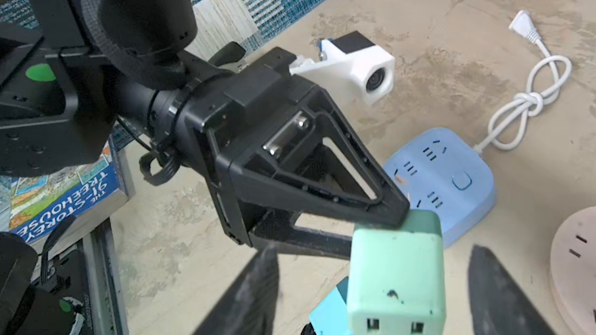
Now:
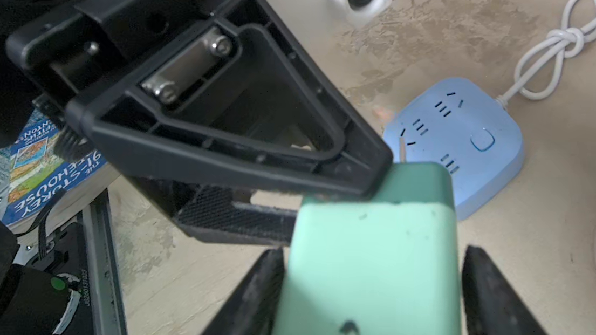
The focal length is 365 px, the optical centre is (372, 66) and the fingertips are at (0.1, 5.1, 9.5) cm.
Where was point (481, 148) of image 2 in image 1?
[461, 187]
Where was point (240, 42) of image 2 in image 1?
[314, 122]
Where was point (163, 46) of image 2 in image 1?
[269, 120]
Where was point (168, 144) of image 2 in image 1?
[285, 187]
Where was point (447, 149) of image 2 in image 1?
[433, 187]
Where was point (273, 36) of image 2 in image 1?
[336, 120]
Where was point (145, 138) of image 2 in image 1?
[271, 182]
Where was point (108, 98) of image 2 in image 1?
[247, 154]
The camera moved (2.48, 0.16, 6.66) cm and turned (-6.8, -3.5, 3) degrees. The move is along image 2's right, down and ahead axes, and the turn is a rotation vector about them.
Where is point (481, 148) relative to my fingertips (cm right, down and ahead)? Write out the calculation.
In image 1: (461, 187)
Lens distortion: small, but non-square pixels can throw off triangulation
Estimated depth ≈ 28.1 cm
Right of the camera ≈ 8.4 cm
Down from the camera ≈ 5.9 cm
Offset = (right, down, depth) - fingertips = (8.4, 5.9, 28.1) - (0.1, 5.1, 9.5) = (8.3, 0.8, 18.6) cm
Between the fingers? no
